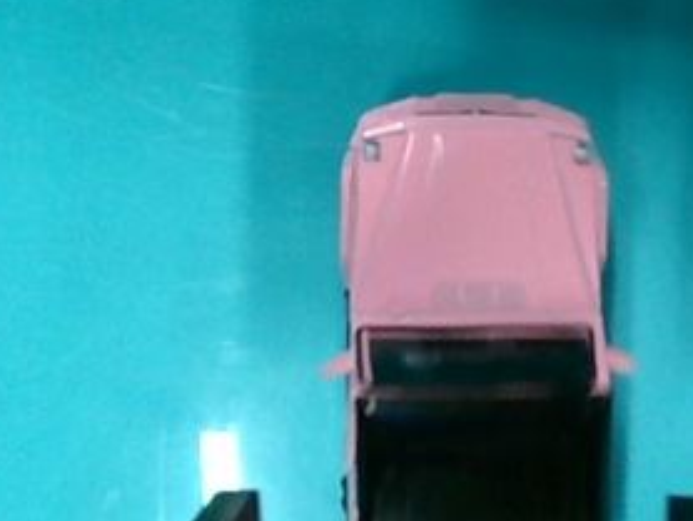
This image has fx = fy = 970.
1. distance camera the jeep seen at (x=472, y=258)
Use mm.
184 mm.
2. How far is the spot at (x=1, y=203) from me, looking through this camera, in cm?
21.5 cm.
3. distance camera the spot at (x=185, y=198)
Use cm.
21.0 cm.
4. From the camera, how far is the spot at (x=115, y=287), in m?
0.213 m.
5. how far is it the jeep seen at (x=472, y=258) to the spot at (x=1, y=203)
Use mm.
99 mm.
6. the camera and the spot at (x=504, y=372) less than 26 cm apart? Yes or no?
Yes.
